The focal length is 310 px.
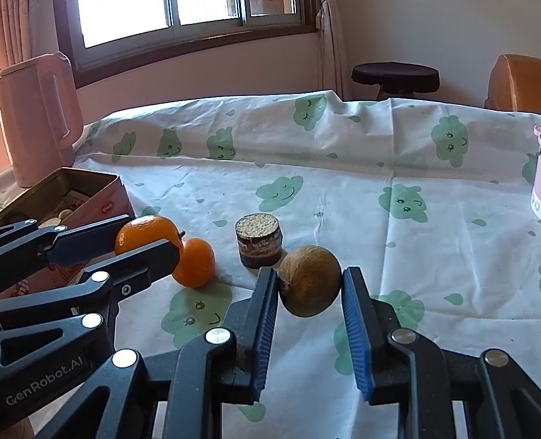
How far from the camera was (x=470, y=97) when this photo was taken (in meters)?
1.833

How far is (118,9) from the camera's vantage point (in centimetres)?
106.5

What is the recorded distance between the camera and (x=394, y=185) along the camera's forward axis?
0.973ft

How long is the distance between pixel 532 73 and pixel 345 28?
1.695 metres

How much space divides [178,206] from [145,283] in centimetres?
19.6

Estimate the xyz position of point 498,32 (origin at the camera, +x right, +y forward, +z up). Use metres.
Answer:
(1.550, 1.432, 1.283)

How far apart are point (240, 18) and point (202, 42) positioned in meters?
0.414

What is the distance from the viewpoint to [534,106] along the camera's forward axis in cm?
74.7

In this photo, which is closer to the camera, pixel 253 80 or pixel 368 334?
pixel 368 334

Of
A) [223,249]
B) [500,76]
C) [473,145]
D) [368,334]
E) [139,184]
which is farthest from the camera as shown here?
[500,76]

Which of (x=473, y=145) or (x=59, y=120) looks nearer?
(x=473, y=145)

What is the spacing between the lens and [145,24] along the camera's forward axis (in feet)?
3.965

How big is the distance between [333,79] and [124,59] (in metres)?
1.549

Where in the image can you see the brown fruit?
(310, 286)

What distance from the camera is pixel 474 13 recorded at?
1.467 meters

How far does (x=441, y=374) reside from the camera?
59 millimetres

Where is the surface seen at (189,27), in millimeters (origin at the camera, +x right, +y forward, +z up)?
(-448, 1351, 970)

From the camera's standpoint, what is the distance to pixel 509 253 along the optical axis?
19.5 cm
